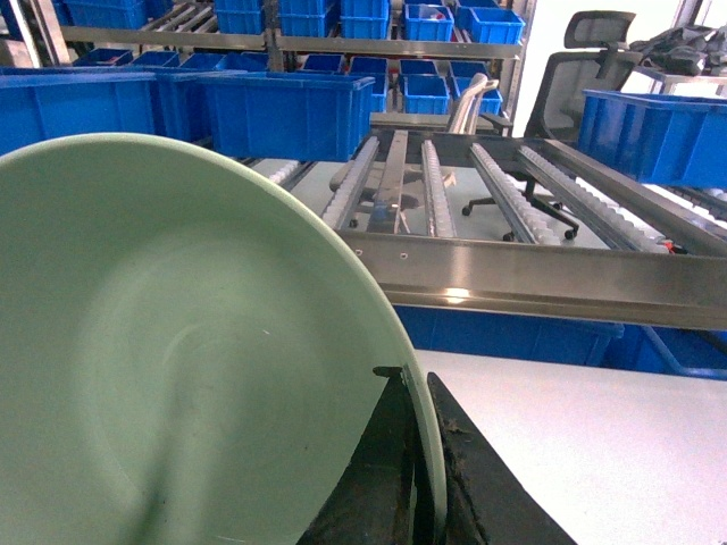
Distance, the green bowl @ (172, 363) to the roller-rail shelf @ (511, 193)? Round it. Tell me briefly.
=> Around 33 inches, point to point.
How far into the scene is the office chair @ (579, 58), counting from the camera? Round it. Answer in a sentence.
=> The camera is 69 inches from the office chair @ (579, 58).
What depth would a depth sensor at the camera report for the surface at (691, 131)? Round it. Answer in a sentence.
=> I'd estimate 37 inches.
